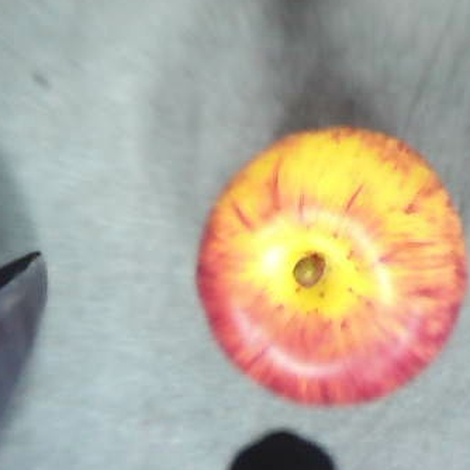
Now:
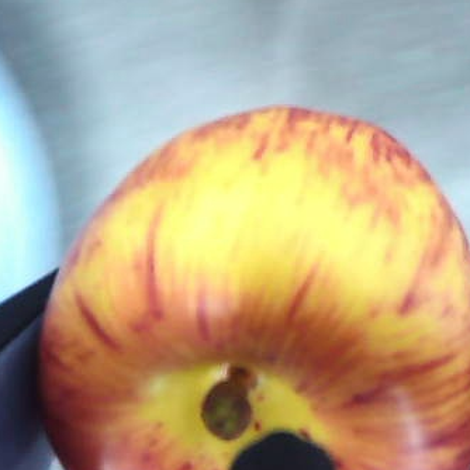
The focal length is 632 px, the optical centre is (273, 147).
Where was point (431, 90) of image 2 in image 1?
hidden
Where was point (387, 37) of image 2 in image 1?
hidden
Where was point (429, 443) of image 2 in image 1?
moved
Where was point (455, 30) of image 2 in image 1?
hidden
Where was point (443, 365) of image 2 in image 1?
moved
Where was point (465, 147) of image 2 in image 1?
hidden
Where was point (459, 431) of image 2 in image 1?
moved
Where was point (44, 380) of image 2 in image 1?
on the gripper
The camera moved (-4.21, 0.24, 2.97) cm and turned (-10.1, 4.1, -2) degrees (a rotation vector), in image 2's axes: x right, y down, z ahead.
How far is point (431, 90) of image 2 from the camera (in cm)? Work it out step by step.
In image 1: hidden, so can't triangulate
Depth by eye ≈ 19.3 cm
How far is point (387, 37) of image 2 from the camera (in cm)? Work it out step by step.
In image 1: hidden, so can't triangulate
Depth by eye ≈ 18.9 cm
